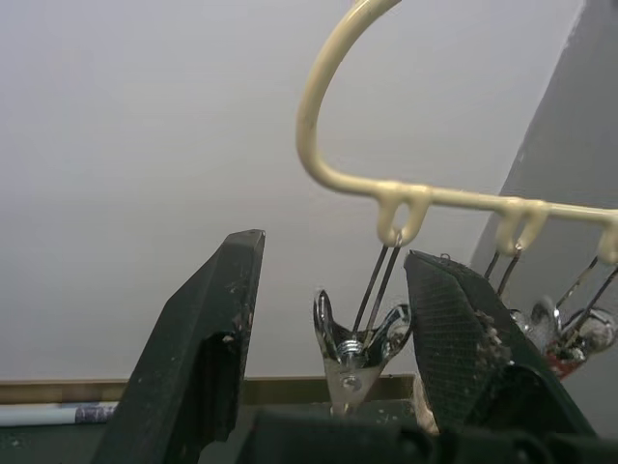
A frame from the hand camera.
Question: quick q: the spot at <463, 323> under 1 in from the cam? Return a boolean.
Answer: False

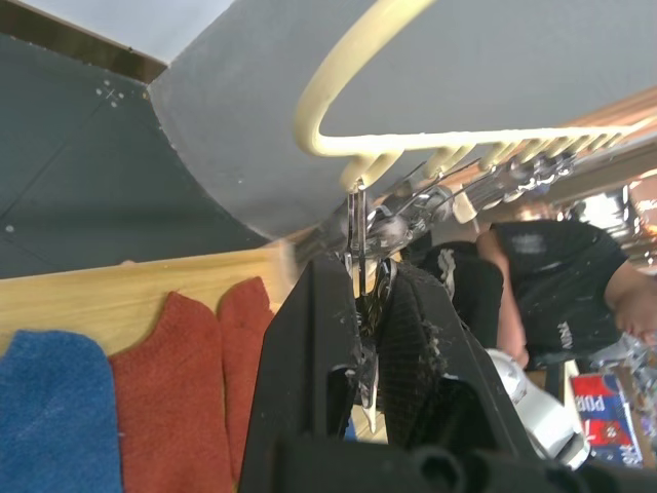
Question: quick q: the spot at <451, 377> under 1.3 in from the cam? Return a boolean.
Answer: False

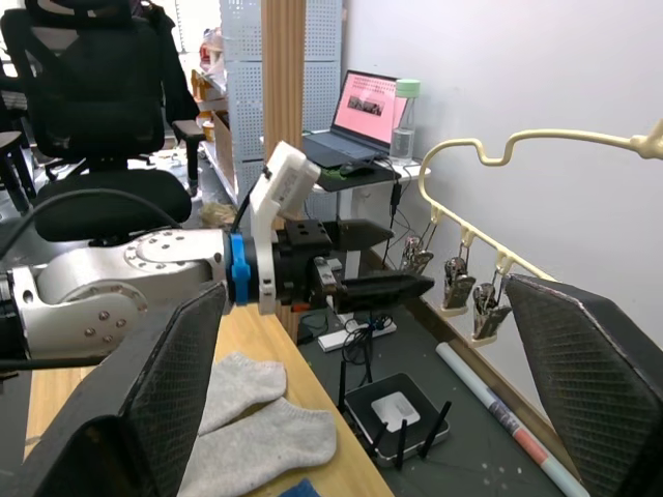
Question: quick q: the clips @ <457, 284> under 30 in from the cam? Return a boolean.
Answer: True

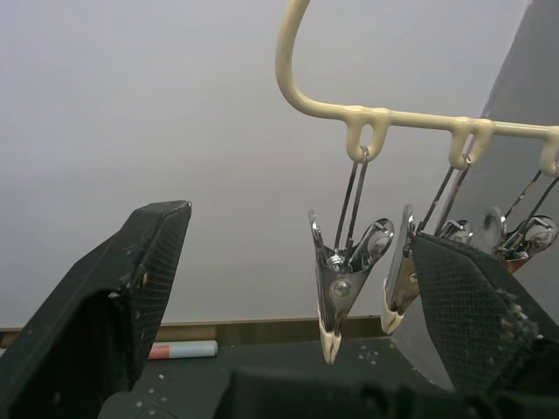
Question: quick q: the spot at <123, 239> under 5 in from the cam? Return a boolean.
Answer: True

